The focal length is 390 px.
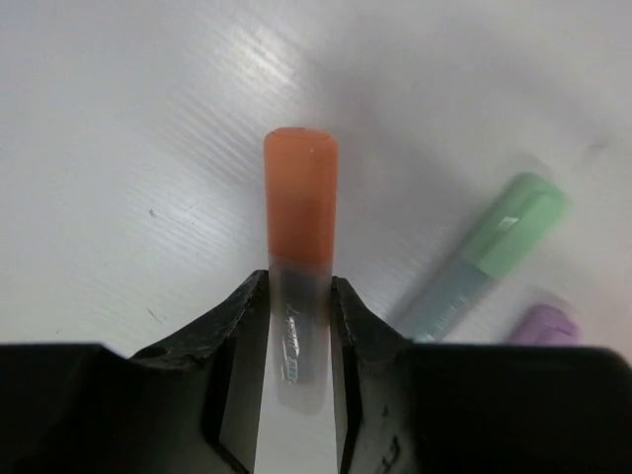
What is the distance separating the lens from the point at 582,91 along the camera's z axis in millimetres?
149

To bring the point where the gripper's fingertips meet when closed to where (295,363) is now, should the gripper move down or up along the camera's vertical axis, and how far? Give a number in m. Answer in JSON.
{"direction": "down", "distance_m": 0.032}

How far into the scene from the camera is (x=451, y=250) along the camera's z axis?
0.176 meters

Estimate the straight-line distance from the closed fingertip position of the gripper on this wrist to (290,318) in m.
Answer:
0.014

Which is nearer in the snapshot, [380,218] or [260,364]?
[260,364]

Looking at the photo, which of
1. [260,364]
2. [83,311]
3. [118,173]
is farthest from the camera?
[83,311]

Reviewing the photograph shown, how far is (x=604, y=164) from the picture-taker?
0.521ft

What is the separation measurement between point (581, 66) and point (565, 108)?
0.015 meters

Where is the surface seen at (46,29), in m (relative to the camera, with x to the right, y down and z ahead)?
(-0.105, -0.083, 0.150)

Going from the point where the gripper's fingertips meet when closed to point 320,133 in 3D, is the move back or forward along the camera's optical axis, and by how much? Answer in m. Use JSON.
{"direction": "back", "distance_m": 0.027}

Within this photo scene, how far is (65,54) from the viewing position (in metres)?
0.153

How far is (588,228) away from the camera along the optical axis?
0.169 meters

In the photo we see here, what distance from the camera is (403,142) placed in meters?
0.159

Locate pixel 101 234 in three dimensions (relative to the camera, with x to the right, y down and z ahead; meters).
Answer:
(-0.102, -0.003, 0.182)

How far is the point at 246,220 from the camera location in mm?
176

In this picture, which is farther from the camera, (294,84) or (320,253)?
(294,84)

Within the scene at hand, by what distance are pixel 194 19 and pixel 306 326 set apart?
124 millimetres

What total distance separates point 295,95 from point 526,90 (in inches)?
3.56

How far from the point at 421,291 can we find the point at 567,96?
0.100 metres

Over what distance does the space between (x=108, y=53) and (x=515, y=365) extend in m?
0.177

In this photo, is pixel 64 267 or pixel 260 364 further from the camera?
pixel 64 267

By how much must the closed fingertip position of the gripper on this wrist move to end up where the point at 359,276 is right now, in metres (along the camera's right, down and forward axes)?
(0.027, 0.000, 0.034)

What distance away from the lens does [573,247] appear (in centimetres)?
17.3

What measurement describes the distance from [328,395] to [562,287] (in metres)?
0.129

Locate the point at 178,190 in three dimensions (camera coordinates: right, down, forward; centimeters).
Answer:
(-6.1, -2.2, 17.2)

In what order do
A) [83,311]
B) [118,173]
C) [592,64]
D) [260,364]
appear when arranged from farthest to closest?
[83,311], [118,173], [592,64], [260,364]

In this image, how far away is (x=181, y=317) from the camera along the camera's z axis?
0.197 meters
